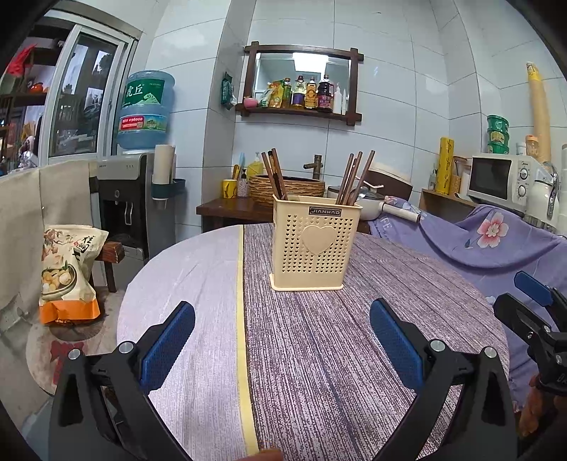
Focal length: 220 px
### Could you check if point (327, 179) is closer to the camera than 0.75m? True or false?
false

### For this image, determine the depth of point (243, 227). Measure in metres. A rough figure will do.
0.65m

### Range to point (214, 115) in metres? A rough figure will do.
0.94m

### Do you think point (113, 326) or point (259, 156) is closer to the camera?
point (113, 326)

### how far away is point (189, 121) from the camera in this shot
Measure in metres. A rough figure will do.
0.88m

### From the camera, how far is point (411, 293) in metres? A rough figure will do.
0.37m

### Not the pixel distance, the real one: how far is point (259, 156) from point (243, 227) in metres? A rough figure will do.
0.79m

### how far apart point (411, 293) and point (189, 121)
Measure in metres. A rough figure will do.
1.11m

